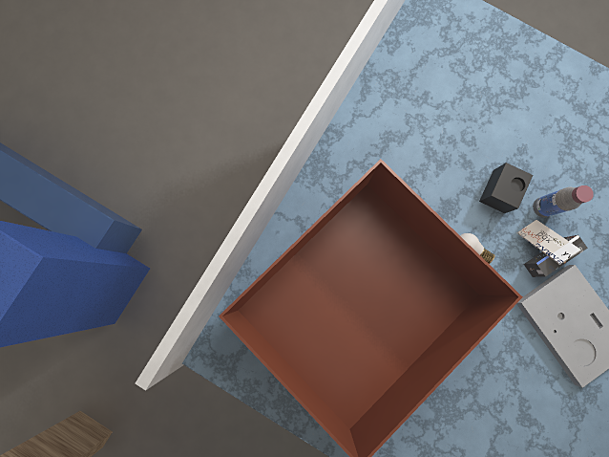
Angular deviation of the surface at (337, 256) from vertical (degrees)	90
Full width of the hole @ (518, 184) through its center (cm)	3
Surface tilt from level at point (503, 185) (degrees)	0
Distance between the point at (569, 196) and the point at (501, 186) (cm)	11
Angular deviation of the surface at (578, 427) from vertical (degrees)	90
